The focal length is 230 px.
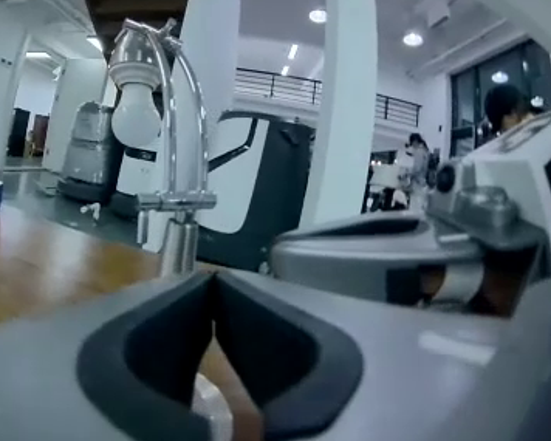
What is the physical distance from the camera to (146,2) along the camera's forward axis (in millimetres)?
1306

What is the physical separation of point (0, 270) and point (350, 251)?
0.536 m

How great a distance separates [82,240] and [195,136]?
109.1 centimetres

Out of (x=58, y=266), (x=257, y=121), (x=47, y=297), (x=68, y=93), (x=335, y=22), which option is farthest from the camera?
(x=68, y=93)

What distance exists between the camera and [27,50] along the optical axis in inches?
51.57

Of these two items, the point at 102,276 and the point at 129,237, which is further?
the point at 129,237

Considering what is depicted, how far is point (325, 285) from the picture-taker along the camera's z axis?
126mm

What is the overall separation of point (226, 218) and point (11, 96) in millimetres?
3173

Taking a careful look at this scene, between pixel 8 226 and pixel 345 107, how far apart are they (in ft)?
4.151

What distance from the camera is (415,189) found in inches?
117.33

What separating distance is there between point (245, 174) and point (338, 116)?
2.133ft

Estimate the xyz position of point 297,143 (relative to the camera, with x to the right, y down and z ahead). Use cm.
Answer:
(14.7, -45.4, 137.8)

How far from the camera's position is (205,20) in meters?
1.041

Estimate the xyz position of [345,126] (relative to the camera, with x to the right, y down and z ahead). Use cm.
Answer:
(31.8, -38.8, 97.2)

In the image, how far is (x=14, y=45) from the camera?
3.629 ft

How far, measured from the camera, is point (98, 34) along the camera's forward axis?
1.421 meters

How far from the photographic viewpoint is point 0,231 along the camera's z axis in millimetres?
330

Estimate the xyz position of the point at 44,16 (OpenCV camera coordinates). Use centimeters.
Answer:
(-293.2, -258.1, 127.5)

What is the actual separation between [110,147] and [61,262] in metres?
1.961

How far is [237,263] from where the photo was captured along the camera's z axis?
1.489 meters

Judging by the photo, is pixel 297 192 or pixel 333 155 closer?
pixel 333 155

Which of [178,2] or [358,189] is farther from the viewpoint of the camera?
[178,2]

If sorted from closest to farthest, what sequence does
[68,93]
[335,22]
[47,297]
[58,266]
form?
[47,297], [58,266], [335,22], [68,93]
